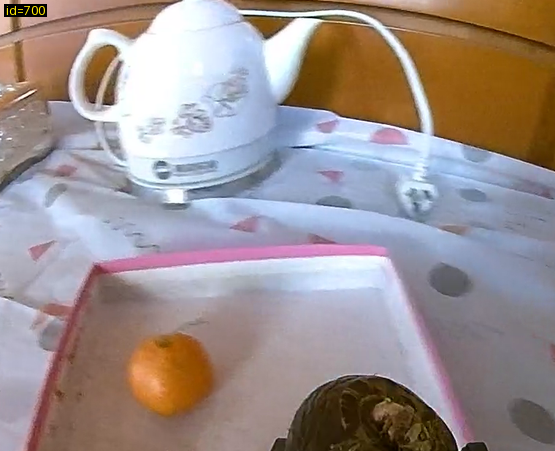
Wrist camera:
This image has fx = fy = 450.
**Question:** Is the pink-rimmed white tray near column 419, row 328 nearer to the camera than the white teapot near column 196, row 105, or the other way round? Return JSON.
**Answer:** {"answer": "pink-rimmed white tray"}

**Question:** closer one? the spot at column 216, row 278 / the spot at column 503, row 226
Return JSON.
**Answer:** {"answer": "spot at column 216, row 278"}

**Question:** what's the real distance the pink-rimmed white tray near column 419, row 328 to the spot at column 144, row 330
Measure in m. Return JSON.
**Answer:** {"answer_m": 0.15}

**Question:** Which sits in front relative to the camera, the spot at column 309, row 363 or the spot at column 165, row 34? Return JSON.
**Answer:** {"answer": "spot at column 309, row 363"}

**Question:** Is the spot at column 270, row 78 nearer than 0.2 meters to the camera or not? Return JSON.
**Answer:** {"answer": false}

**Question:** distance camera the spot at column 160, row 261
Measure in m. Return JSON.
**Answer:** {"answer_m": 0.27}

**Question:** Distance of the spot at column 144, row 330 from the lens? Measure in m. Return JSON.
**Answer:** {"answer_m": 0.25}

